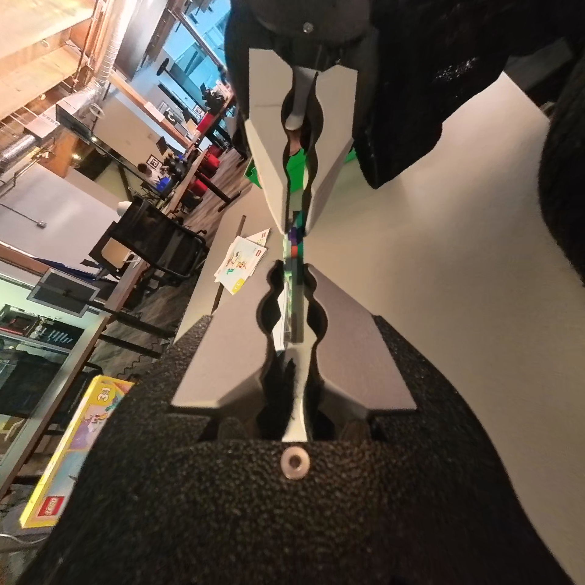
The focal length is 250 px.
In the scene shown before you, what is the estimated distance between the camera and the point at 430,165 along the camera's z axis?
341mm

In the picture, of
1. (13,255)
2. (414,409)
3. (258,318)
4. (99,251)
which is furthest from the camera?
(13,255)

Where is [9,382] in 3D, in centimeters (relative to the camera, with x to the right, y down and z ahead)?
(-253.8, 80.7, 220.0)

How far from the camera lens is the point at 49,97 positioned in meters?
4.90

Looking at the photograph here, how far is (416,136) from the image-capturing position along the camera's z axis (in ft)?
0.82

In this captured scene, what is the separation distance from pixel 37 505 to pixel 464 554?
518 millimetres

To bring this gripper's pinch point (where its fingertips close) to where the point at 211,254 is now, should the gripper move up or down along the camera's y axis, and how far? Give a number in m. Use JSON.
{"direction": "up", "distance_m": 0.107}

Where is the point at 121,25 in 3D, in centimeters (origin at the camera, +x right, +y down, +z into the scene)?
(-316.5, -495.0, 454.9)

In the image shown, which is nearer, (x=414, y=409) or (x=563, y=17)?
(x=414, y=409)

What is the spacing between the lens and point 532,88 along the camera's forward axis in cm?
55.2

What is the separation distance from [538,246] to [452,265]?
63 mm

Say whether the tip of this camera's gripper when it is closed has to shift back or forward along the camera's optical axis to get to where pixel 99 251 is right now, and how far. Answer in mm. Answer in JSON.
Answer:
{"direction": "forward", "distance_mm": 2069}

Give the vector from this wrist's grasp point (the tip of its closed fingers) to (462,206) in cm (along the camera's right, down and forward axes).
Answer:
(19.1, -8.1, 12.4)

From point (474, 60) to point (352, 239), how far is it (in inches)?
8.33

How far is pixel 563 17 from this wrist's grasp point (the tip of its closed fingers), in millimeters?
311

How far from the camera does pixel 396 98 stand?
0.23 meters

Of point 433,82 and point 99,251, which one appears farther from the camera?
point 99,251

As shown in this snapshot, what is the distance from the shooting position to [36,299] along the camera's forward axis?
1609mm

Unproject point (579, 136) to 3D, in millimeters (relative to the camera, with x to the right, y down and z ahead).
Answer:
(160, -87, 137)

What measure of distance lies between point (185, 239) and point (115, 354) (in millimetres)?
2999

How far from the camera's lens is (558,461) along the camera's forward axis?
0.15m

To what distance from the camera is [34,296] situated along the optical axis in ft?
5.26

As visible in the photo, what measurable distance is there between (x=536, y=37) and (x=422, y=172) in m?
0.14

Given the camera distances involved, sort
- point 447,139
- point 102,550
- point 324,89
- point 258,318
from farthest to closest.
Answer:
point 447,139 → point 324,89 → point 258,318 → point 102,550

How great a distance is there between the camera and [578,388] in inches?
6.23

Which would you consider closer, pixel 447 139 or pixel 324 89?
pixel 324 89

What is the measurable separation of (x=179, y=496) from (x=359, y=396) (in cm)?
4.5
